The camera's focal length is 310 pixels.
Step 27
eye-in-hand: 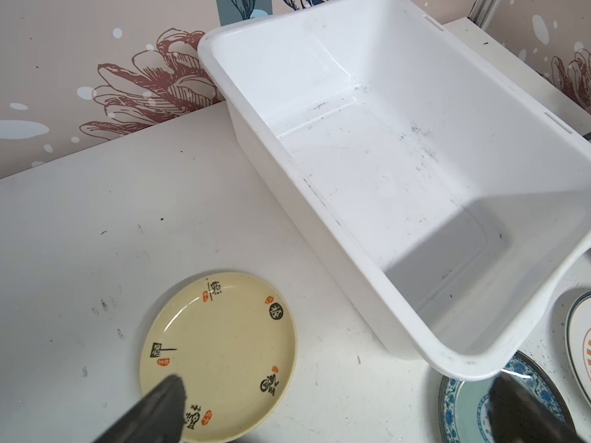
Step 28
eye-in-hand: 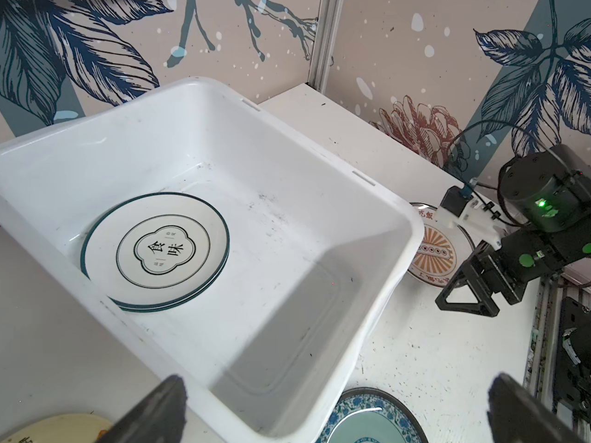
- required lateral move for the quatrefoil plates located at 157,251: left
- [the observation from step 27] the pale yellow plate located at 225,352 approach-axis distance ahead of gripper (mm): 171
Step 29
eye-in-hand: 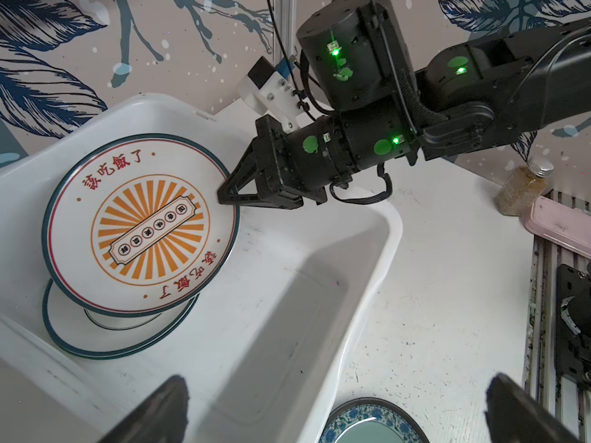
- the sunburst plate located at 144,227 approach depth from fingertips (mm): 212
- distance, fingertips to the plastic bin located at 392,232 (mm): 285
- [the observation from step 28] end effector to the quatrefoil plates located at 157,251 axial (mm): 308
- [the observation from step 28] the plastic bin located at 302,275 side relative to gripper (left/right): left
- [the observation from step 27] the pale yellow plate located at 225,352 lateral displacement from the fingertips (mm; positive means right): -113
